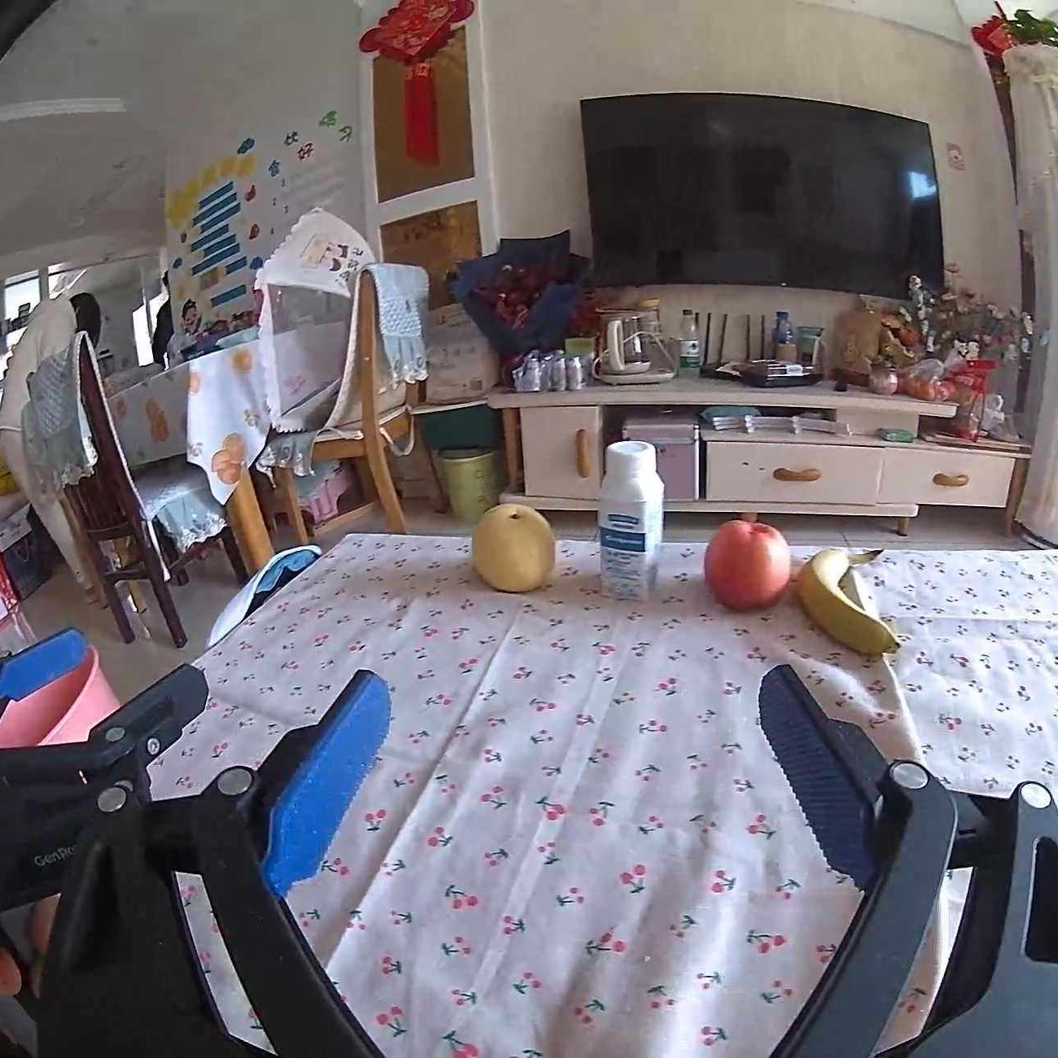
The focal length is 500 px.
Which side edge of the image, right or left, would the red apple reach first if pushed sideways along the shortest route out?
right
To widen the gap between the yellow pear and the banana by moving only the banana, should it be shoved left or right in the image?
right
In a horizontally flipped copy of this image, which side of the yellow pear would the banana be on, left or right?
left
